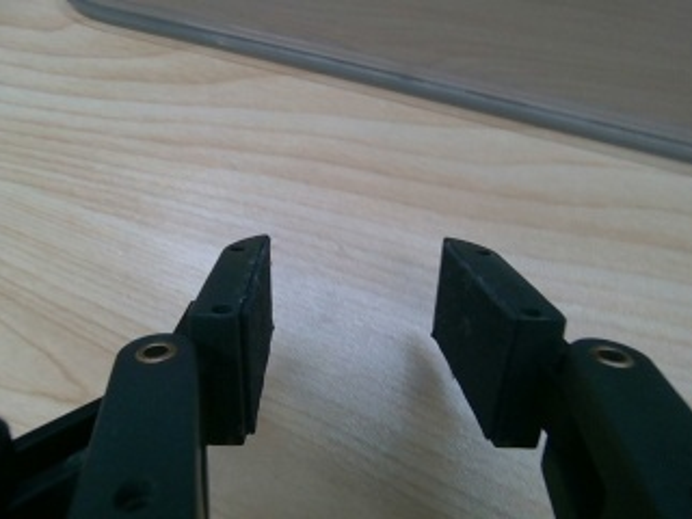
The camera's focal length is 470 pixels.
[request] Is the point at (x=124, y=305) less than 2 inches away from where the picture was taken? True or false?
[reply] false
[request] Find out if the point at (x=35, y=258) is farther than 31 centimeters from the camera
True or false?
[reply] false
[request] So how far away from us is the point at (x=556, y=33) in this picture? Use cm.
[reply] 19.5 centimeters
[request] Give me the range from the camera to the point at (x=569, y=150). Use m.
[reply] 0.163 meters
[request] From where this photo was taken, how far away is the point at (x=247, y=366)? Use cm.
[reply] 7.5 centimeters
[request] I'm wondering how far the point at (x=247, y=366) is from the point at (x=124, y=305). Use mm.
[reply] 69 millimeters
